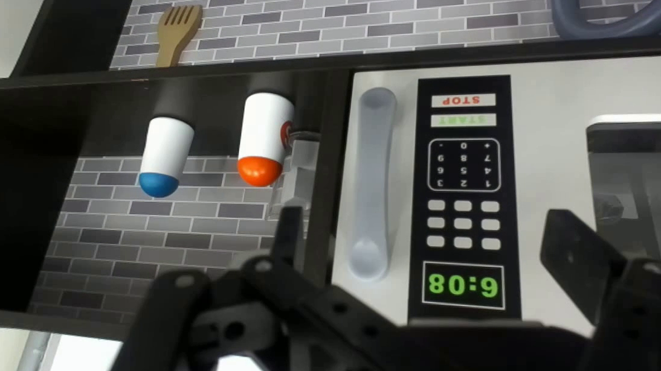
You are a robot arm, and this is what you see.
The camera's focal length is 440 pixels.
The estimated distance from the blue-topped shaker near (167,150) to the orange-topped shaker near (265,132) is 9.6 cm.
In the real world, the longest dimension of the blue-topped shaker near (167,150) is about 6.0 cm.
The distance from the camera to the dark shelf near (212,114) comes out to 32.4 cm.
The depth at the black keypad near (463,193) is 21.7 cm.
